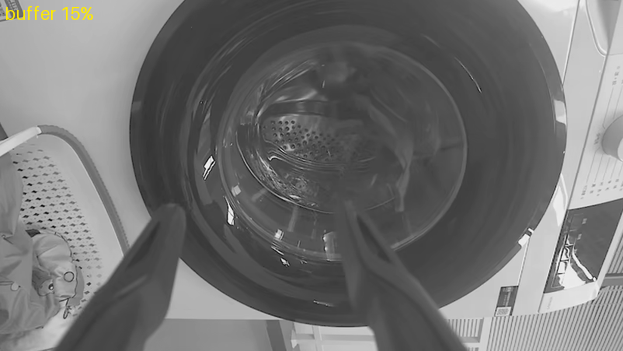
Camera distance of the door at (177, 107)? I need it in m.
~0.385 metres.
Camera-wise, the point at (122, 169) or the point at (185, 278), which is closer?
The point at (122, 169).
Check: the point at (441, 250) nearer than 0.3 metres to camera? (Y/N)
N.
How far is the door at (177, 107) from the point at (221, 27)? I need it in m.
~0.094 metres.
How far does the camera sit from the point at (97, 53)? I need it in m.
~0.391 metres.
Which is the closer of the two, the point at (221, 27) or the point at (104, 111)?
The point at (221, 27).
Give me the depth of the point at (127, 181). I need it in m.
~0.484 metres.
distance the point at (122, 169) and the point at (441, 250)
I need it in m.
~0.410 metres.
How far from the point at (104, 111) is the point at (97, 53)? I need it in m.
~0.070 metres.
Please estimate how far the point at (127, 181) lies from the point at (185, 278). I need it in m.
~0.175 metres.
